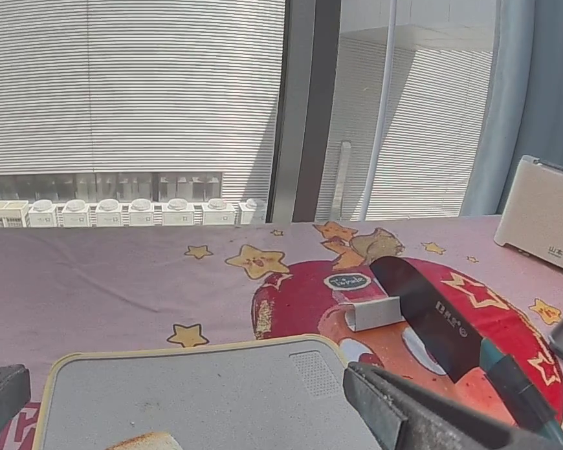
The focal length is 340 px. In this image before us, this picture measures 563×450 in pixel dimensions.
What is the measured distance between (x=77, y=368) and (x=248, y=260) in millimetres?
263

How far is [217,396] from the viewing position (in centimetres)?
25.0

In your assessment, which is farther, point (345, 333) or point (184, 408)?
point (345, 333)

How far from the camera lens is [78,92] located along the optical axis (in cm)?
68.0

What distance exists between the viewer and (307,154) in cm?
84.7

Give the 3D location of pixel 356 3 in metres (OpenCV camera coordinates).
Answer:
(0.219, -0.547, 0.783)

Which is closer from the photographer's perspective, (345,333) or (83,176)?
(345,333)

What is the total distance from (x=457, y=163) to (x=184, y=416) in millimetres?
1142

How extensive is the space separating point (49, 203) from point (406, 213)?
1077mm

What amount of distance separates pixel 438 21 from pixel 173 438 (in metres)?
1.12

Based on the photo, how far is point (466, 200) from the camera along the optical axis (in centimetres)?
107.5

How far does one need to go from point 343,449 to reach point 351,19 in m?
0.89

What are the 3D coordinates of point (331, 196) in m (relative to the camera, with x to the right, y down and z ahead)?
(0.143, -0.078, 0.997)

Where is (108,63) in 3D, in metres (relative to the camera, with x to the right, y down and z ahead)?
(-0.391, -0.390, 0.680)

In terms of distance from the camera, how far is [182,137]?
0.83 m

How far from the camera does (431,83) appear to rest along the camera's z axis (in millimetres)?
952

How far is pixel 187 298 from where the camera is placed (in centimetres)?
35.9

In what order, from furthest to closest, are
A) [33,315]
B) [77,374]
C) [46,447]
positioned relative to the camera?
[33,315], [77,374], [46,447]

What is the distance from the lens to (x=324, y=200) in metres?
0.99

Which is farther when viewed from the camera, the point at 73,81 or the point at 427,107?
the point at 427,107

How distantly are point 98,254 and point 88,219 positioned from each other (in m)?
0.50

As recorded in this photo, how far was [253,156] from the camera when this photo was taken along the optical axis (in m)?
0.93

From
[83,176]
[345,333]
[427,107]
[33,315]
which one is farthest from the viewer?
[427,107]
